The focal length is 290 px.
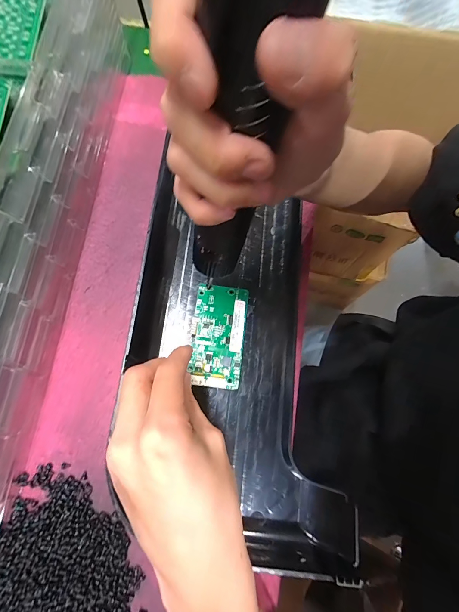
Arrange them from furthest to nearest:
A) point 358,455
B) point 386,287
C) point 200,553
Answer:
point 386,287, point 358,455, point 200,553

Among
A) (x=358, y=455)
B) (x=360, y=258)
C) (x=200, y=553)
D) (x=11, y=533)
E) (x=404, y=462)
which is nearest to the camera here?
(x=200, y=553)

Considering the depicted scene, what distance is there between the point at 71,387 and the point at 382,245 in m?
0.717

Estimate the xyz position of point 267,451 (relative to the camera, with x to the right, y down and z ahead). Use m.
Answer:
(0.032, 0.125, 0.237)

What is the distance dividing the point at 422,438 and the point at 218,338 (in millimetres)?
257

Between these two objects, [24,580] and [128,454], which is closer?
[128,454]

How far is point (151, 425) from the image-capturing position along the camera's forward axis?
13.6 cm

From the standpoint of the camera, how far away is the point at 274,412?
0.817 feet

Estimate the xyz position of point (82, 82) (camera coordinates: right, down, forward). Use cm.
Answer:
(-14.6, -21.5, 30.9)

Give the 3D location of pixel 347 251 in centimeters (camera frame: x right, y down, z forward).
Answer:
(29.3, -12.5, 76.5)

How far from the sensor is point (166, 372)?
0.555ft

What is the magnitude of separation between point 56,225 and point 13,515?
24.9cm

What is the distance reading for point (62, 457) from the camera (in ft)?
0.751

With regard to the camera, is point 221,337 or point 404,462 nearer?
point 221,337

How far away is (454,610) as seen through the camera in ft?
0.720

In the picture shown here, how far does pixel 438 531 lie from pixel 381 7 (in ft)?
2.386

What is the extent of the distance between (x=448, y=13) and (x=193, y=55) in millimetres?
608

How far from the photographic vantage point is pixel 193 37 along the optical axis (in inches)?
4.09

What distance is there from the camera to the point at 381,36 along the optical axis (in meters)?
0.404

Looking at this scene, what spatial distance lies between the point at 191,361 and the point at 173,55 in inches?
7.90

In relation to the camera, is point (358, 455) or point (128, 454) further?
point (358, 455)

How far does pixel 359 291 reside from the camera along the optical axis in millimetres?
1001

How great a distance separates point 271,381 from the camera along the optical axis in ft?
0.849
